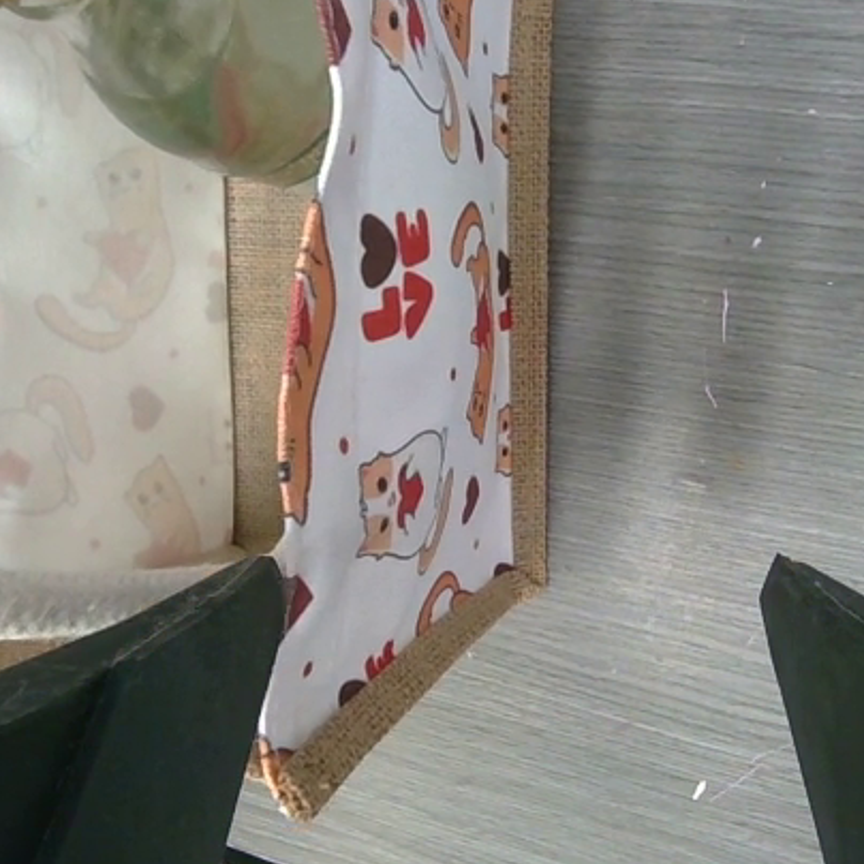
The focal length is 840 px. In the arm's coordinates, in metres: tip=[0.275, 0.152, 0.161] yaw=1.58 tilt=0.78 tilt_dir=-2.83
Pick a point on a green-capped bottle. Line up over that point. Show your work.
Green-capped bottle: at (204, 52)
Spot straight below the gripper: (649, 472)
Offset right in the picture ≈ -0.079 m
Offset up in the picture ≈ 0.106 m
Picture right, in the arm's axes = (cos(yaw), sin(yaw)) = (cos(1.58), sin(1.58)) = (-0.009, 1.000)
Picture up, in the arm's axes = (-sin(yaw), cos(yaw)) = (-1.000, -0.009)
Move = offset right × picture right + offset up × picture up = -0.079 × (-0.009, 1.000) + 0.106 × (-1.000, -0.009) = (-0.105, -0.080) m
New position = tip + move = (0.275, 0.152) + (-0.105, -0.080) = (0.170, 0.072) m
Length of the move = √((-0.105)² + (-0.080)²) = 0.132 m
Lined up before moving (within 0.02 m)? 0.132 ≥ 0.02, so no
